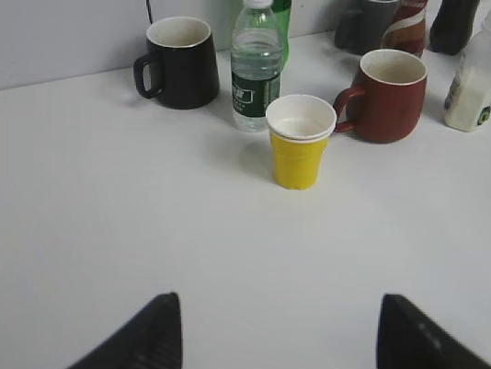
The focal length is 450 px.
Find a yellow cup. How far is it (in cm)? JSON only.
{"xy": [298, 142], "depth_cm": 43.4}
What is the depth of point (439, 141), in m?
0.556
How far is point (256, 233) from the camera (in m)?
0.448
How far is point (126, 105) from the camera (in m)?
0.591
